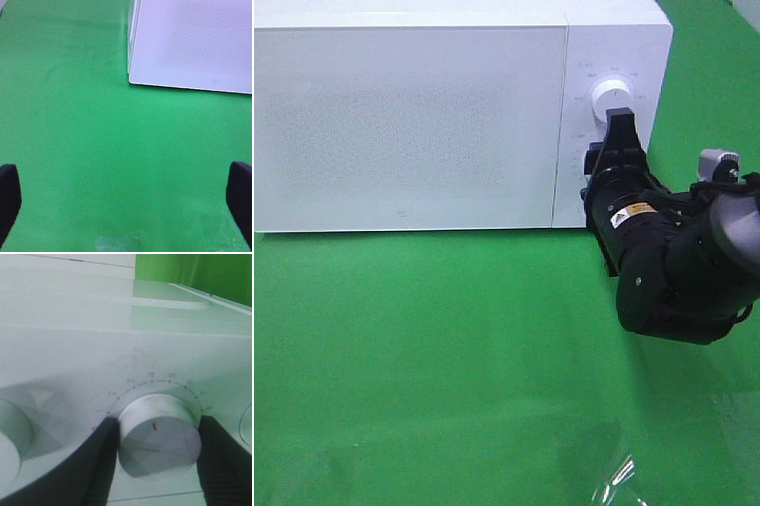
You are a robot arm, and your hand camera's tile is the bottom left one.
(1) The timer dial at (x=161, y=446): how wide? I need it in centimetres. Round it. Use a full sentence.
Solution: A grasp on the timer dial at (x=161, y=446) requires a jaw opening of about 3 centimetres.
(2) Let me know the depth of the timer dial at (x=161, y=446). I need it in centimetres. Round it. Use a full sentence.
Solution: The timer dial at (x=161, y=446) is at a depth of 11 centimetres.
